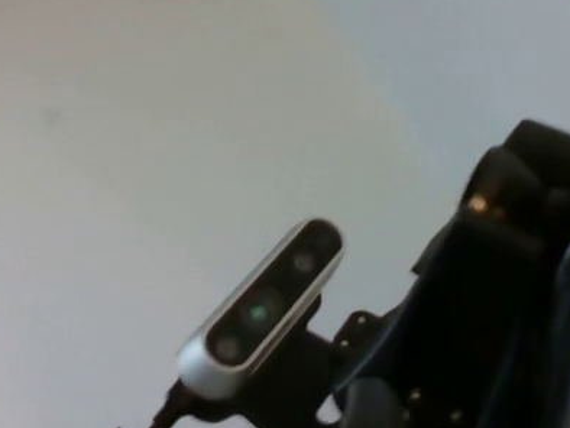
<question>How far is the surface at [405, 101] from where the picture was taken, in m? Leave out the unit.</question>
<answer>0.82</answer>
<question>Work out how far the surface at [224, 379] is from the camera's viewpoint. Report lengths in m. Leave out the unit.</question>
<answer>0.29</answer>
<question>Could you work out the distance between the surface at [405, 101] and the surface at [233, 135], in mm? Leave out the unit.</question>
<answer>172</answer>
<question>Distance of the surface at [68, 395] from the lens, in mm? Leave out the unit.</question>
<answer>729</answer>
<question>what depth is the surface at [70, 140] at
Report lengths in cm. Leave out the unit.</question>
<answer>74</answer>
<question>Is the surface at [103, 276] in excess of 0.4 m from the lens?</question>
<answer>yes</answer>
